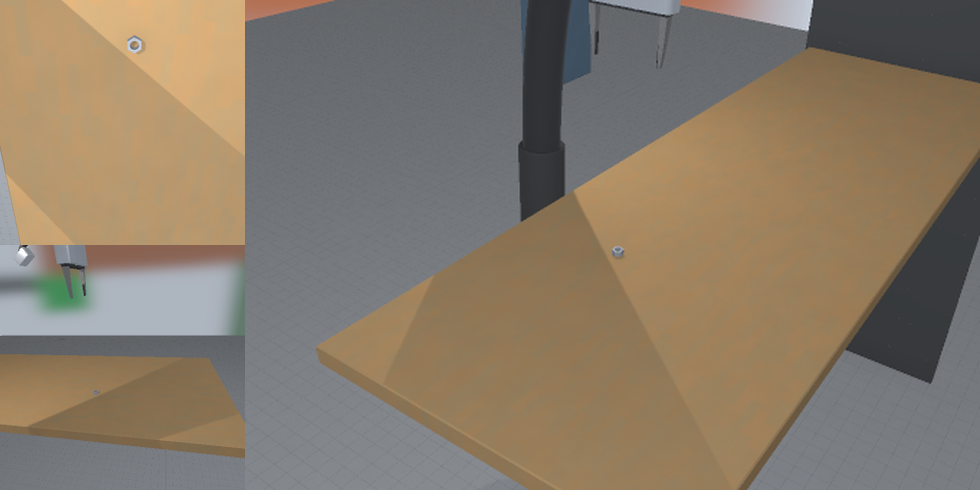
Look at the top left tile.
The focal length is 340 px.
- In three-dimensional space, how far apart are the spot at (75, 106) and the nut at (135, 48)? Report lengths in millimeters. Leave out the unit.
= 110
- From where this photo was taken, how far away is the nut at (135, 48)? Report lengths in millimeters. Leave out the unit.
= 404
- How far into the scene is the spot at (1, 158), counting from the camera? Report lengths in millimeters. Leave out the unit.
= 1685
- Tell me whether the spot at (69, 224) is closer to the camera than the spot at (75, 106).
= Nope
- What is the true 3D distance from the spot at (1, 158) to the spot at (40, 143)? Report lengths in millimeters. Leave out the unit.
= 1300
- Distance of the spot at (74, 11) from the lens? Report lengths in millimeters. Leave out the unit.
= 388
